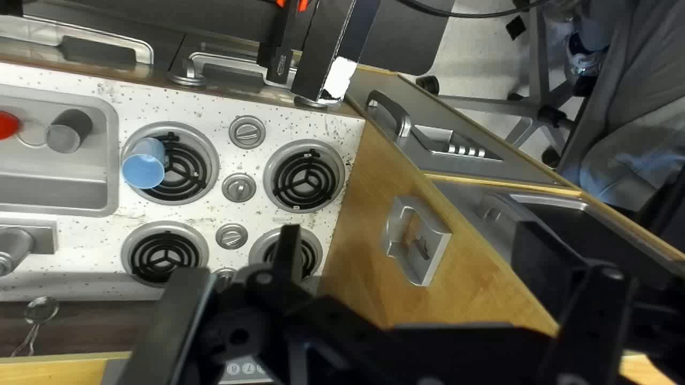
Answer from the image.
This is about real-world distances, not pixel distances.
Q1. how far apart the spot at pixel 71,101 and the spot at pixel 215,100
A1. 0.175m.

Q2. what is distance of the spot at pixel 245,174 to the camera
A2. 0.601m.

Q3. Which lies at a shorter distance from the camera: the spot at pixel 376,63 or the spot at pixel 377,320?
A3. The spot at pixel 376,63.

